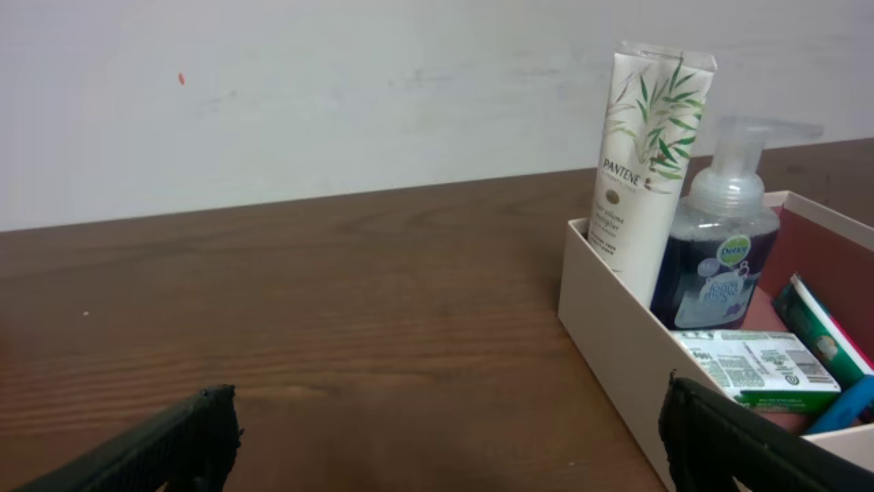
the white tube at (663, 75) maximum length: 5.0 in
the white tube at (663, 75) width across: 2.0 in
